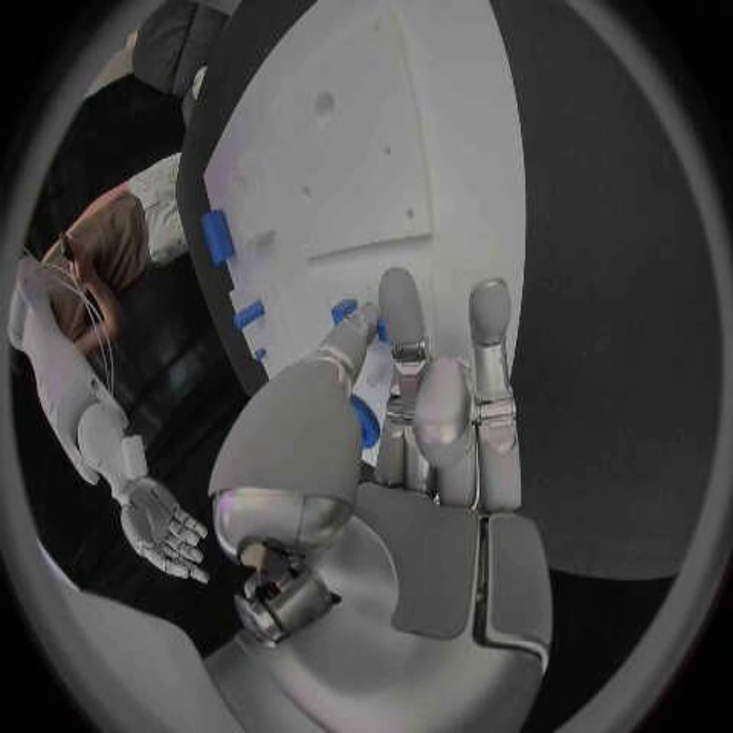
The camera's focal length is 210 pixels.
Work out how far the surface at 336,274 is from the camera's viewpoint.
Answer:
Approx. 15.4 cm.
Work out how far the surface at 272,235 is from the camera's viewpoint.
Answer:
Approx. 18.2 cm.
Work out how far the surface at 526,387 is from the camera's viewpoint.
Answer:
Approx. 11.8 cm.
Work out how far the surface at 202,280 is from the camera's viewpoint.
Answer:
Approx. 45.7 cm.
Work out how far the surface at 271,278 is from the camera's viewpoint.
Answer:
Approx. 21.5 cm.
